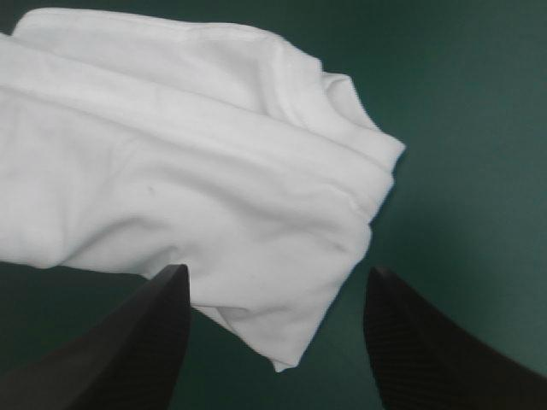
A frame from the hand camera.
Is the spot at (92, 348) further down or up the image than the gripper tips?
Down.

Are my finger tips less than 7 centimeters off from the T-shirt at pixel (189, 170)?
No.

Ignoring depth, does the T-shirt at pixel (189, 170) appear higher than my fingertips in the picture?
Yes.

